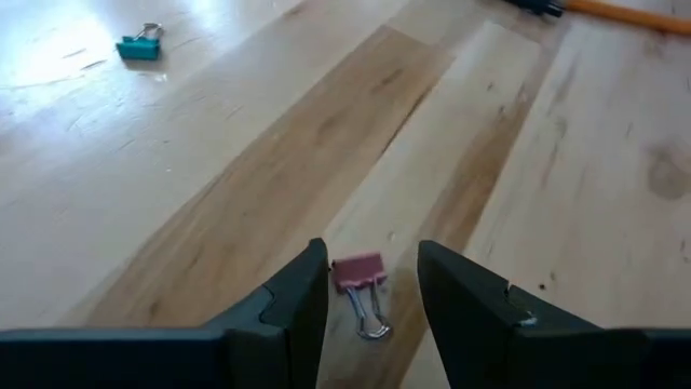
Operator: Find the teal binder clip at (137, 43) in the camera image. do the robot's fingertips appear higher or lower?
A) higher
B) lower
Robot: B)
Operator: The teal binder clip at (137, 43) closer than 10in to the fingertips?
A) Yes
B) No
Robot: A)
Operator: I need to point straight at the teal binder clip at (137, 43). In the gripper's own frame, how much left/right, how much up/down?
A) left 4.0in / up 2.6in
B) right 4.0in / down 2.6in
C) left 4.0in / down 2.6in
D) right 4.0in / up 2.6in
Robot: A)
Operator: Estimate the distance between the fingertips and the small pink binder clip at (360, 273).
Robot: 0.4in
